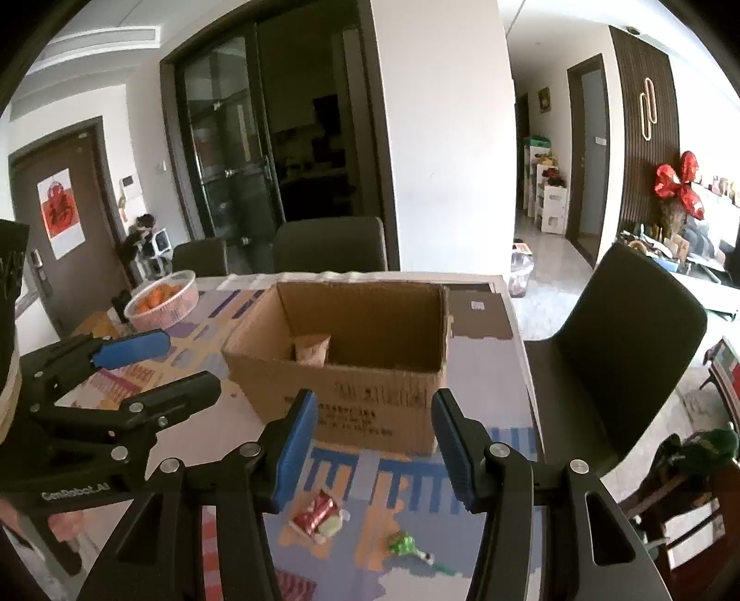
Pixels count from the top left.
Who is nearer to the camera, pixel (x=132, y=281) or pixel (x=564, y=215)? pixel (x=132, y=281)
How far away does pixel (x=283, y=232) sit from the point where this was shot? approximately 86 centimetres
Compute the depth of pixel (x=551, y=205) in camera coordinates. approximately 269 centimetres
Need the closer of pixel (x=145, y=201) and pixel (x=366, y=154) to the camera. pixel (x=366, y=154)
How far off is pixel (x=145, y=201) from pixel (x=551, y=205)? approximately 413 centimetres
